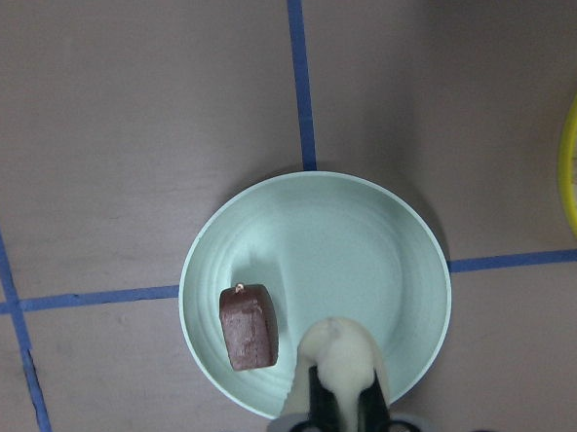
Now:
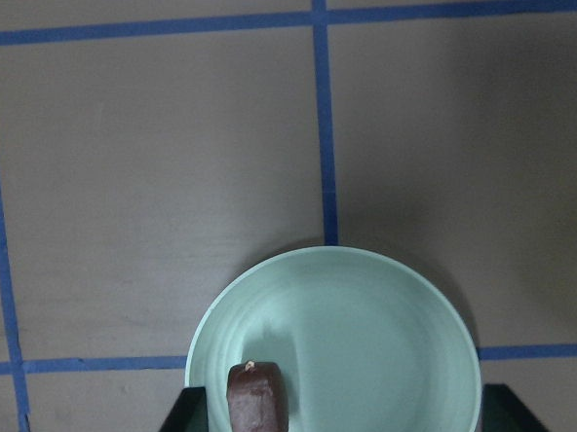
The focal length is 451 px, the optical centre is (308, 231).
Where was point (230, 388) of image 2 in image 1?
[222, 310]
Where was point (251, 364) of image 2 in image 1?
[241, 286]
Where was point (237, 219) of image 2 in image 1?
[217, 150]
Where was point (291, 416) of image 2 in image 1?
[280, 333]
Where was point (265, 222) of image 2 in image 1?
[245, 152]
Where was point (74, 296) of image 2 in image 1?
[63, 234]
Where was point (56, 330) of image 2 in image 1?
[48, 268]
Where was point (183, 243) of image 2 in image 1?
[166, 177]
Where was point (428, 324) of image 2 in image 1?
[403, 241]
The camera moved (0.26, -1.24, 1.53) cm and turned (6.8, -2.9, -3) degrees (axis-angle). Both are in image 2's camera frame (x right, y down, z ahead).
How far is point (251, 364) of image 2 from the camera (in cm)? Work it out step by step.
In image 1: (241, 286)
Lens distortion: small
Without the rotation = (241, 286) rotated by (-6.8, 2.9, 3) degrees = (259, 338)
Disparity in y = 338 − 364 = -26 px
Pixels from centre = 338 − 231 = 107 px
Depth = (focal length × move down − pixels from centre × move ahead) / disparity = (451 × (-1.24) − 107 × 1.53) / (-26) = (-559.24 − 163.71) / (-26) = -722.95 / (-26) = 27.8 cm
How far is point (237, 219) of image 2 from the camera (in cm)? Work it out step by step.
In image 1: (217, 150)
Lens distortion: small
Without the rotation = (217, 150) rotated by (-6.8, 2.9, 3) degrees = (245, 201)
Disparity in y = 201 − 219 = -18 px
Pixels from centre = 201 − 231 = -30 px
Depth = (focal length × move down − pixels from centre × move ahead) / disparity = (451 × (-1.24) − (-30) × 1.53) / (-18) = (-559.24 − (-45.9)) / (-18) = -513.34 / (-18) = 28.5 cm
